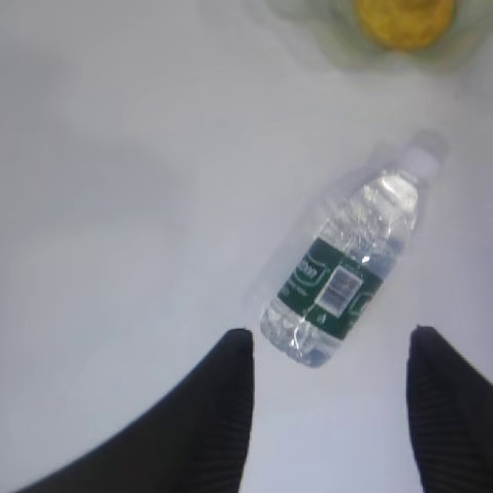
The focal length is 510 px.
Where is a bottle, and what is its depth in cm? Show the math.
Location: (357, 248)
Edges: (285, 352), (424, 150)
Size in the image = √((424 − 285)² + (352 − 150)²) = 245 px
Physical size ≈ 17.4 cm
Depth = focal length × physical size ÷ size in the image = 510 × 17.4 ÷ 245 = 36.2 cm
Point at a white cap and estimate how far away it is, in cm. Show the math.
Location: (419, 162)
Edges: (405, 153), (436, 174)
Size in the image = √((436 − 405)² + (174 − 153)²) = 37 px
Physical size ≈ 2.8 cm
Depth = focal length × physical size ÷ size in the image = 510 × 2.8 ÷ 37 = 38.6 cm
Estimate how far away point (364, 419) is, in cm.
39.6
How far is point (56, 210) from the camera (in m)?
0.434
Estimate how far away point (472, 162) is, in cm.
40.1
